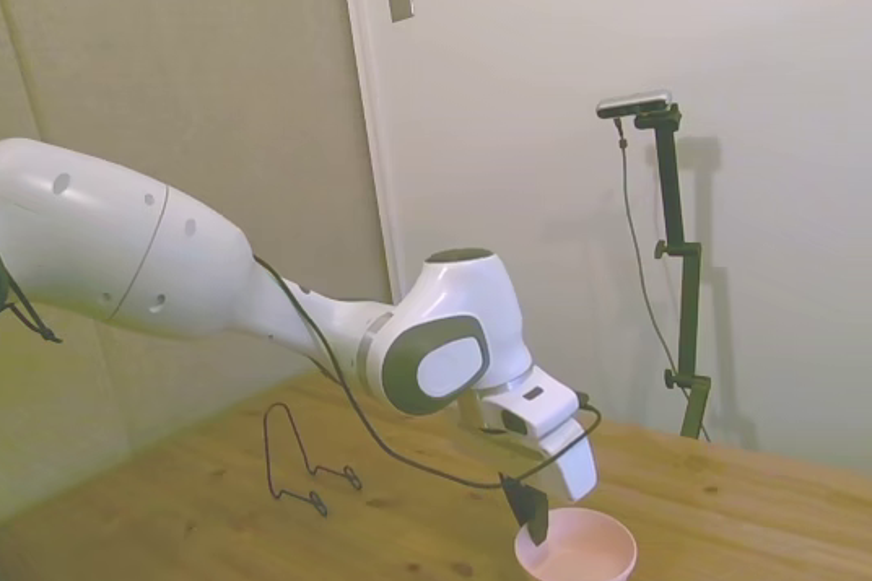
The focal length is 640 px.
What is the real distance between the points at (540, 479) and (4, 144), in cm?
52.9
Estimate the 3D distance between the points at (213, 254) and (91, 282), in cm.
7.8
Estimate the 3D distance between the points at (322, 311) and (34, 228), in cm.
28.4
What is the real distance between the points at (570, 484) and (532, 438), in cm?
5.4
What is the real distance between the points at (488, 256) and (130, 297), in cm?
31.6
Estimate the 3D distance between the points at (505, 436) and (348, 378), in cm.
17.8
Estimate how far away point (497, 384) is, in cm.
62.4
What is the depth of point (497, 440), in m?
0.68
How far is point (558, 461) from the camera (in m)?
0.60
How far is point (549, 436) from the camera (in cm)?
60.2
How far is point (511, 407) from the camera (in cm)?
61.1
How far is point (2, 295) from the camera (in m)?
0.37
